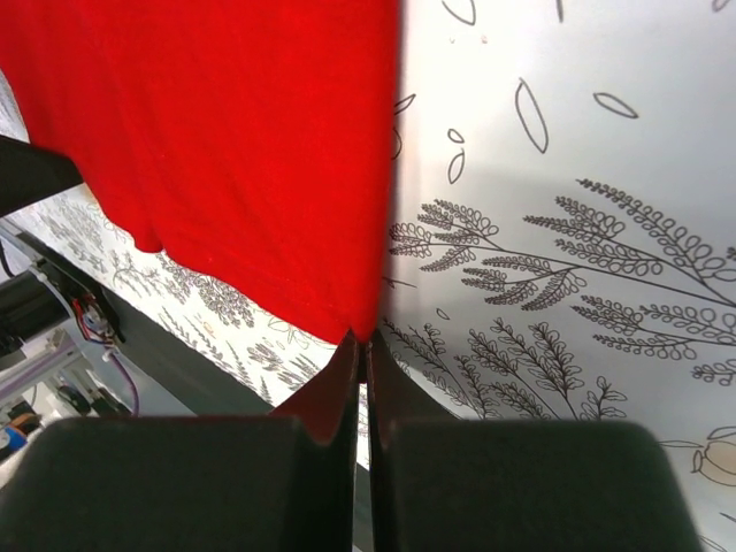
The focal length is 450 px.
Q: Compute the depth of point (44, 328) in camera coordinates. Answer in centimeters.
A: 44.3 cm.
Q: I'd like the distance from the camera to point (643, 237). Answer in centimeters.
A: I'd estimate 8.0 cm.
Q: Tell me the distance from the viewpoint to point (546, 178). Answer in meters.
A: 0.085 m.
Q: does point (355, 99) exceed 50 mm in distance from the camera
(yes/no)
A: yes
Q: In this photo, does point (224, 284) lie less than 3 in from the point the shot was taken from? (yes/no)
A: no
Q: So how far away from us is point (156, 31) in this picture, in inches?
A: That's 5.1 in.
